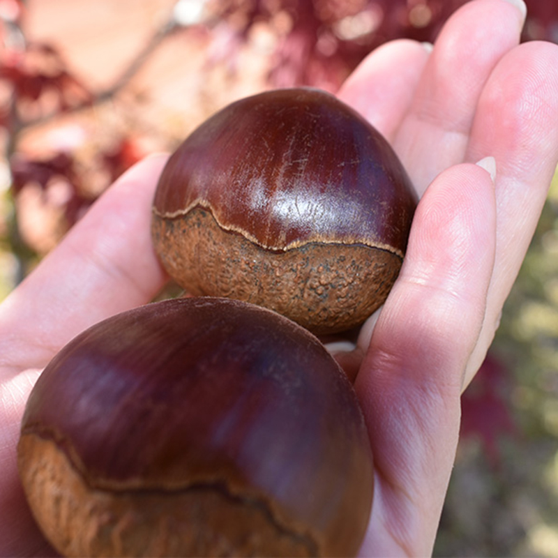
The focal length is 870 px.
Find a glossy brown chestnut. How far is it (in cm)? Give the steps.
Pixel: (286, 210)
Edges: (160, 181), (407, 235)
Size in pixels = sqrt((407 - 160)**2 + (235 - 181)**2) = 253 px
Actual size ~ 4.0 cm
Depth = focal length * actual size / size in pixels = 870 * 4.0 / 253 = 13.8 cm
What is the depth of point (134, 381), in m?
0.111
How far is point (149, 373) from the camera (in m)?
0.112
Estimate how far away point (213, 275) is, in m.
0.141
